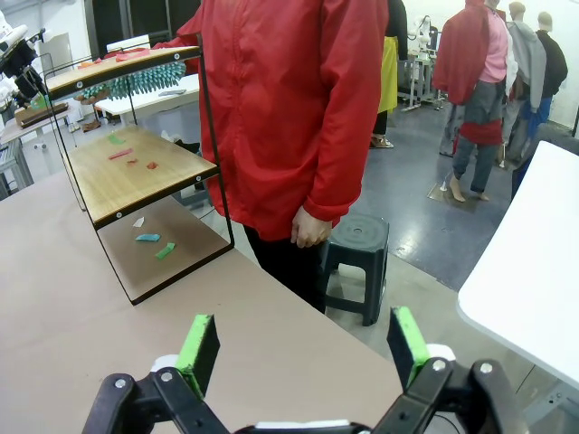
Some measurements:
At what distance from the camera does the spot at pixel (564, 271) appear? Answer: roughly 0.47 m
distance from camera to the spot at pixel (188, 129)? Answer: roughly 3.19 m
distance from camera to the spot at pixel (75, 127)? Answer: roughly 4.42 m
Which is farther out, the spot at pixel (353, 275) or the spot at pixel (366, 258)? Answer: the spot at pixel (353, 275)
Please give distance of the spot at pixel (188, 129) from the spot at pixel (41, 36). Answer: roughly 2.82 m
How far away from the viewer does the spot at pixel (41, 36) sit? Answer: roughly 0.48 m
camera to the spot at pixel (495, 20) distance pls Answer: roughly 1.53 m
